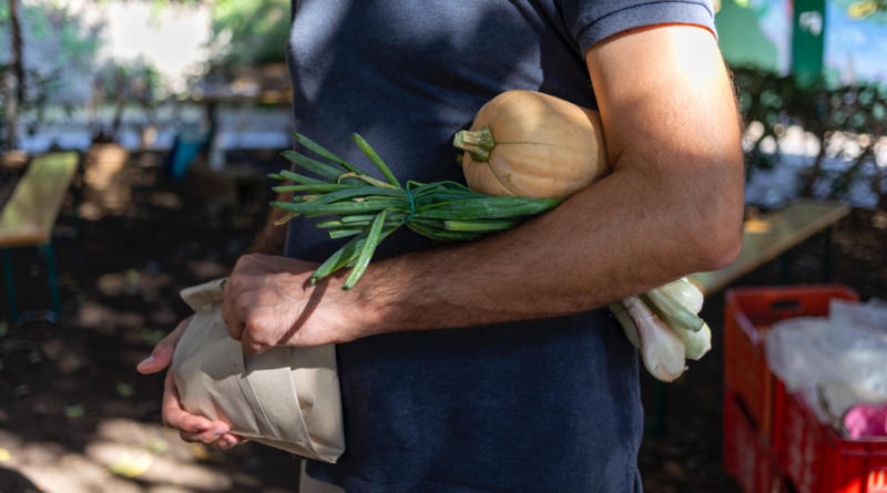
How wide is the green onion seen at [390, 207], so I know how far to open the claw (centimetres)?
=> approx. 10.6 centimetres
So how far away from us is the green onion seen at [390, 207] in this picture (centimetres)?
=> approx. 73.0 centimetres
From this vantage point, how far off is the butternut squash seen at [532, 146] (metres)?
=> approx. 0.695 metres
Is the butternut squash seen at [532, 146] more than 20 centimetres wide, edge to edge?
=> no
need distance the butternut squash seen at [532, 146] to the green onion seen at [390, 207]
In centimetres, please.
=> approx. 12.1 centimetres
